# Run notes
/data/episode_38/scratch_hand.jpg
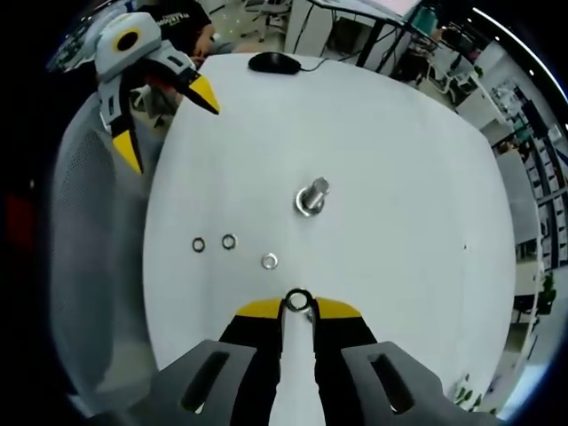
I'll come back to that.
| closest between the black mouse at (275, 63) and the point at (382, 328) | The point at (382, 328) |
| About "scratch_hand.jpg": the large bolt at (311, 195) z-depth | 19.8 cm |
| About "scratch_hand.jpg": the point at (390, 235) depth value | 25.3 cm |
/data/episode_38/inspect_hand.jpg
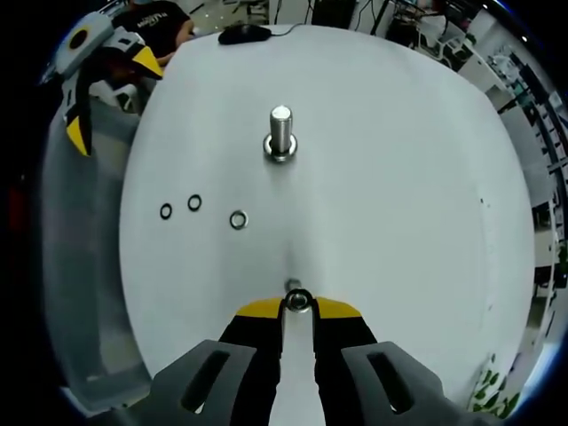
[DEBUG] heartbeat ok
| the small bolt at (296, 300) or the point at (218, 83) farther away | The point at (218, 83) |
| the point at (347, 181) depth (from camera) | 20.0 cm |
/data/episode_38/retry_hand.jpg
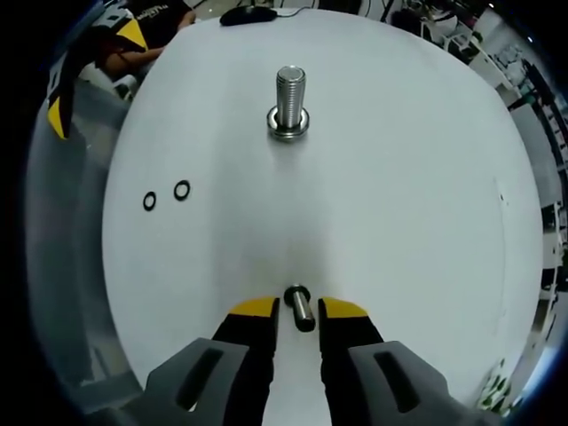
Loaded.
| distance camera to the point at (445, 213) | 15.3 cm |
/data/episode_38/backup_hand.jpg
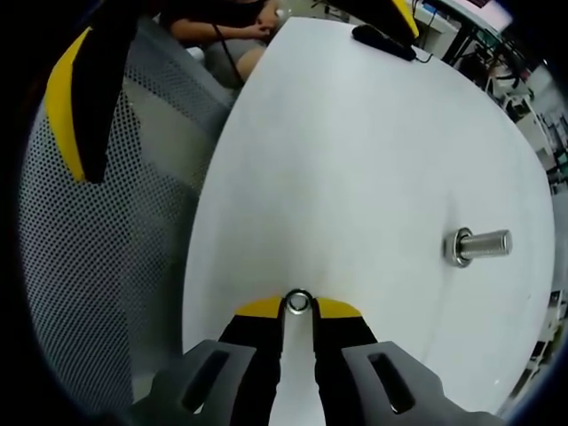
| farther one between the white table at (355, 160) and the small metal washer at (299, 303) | The white table |
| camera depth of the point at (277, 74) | 16.4 cm |
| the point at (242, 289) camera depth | 12.5 cm |
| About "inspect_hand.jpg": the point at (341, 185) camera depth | 19.8 cm |
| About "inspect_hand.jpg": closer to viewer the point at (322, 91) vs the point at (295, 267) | The point at (295, 267) |
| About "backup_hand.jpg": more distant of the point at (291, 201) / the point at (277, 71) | The point at (277, 71) |
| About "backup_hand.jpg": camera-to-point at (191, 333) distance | 11.8 cm |
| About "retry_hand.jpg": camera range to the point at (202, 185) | 14.8 cm |
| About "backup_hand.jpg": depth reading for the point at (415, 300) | 12.0 cm |
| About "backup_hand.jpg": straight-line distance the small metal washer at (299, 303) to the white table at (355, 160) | 11.8 cm |
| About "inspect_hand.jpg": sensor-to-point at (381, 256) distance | 18.6 cm |
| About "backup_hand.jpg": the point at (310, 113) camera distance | 15.2 cm |
